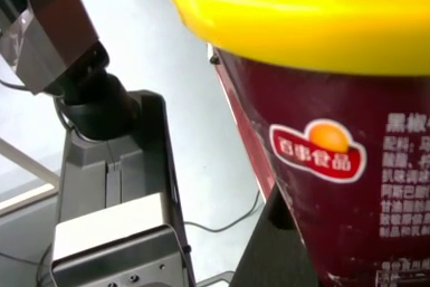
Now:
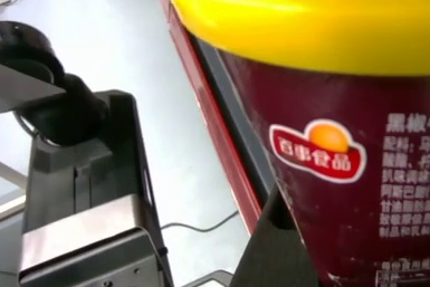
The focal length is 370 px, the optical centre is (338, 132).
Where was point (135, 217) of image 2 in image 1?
[163, 214]
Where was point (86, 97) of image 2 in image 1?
[120, 96]
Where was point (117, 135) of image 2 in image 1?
[148, 134]
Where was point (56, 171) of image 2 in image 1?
[88, 165]
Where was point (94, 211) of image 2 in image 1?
[124, 206]
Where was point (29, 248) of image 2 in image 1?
[61, 238]
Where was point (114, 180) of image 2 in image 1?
[143, 177]
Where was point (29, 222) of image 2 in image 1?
[62, 214]
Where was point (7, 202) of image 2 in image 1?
[26, 192]
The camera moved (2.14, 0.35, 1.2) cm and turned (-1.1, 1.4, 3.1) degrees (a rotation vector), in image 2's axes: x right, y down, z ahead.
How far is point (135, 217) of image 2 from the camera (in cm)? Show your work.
Same point in image 1: (163, 214)
Lens distortion: small
Corrected for the turn = (163, 214) rotated by (1.1, -1.4, -3.1) degrees = (157, 217)
Parallax in x = 157 - 135 = 22 px
Pixels from centre = 157 - 338 = -181 px
Depth = (focal length · move right - pixels from centre · move ahead) / parallax = (370 · 2.14 - (-181) · 1.2) / 22 = (791.8 - (-217.2)) / 22 = 1009 / 22 = 45.9 cm
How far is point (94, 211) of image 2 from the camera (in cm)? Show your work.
Same point in image 1: (124, 206)
Lens distortion: small
Corrected for the turn = (124, 206) rotated by (1.1, -1.4, -3.1) degrees = (117, 211)
Parallax in x = 117 - 94 = 23 px
Pixels from centre = 117 - 338 = -221 px
Depth = (focal length · move right - pixels from centre · move ahead) / parallax = (370 · 2.14 - (-221) · 1.2) / 23 = (791.8 - (-265.2)) / 23 = 1057 / 23 = 46.0 cm
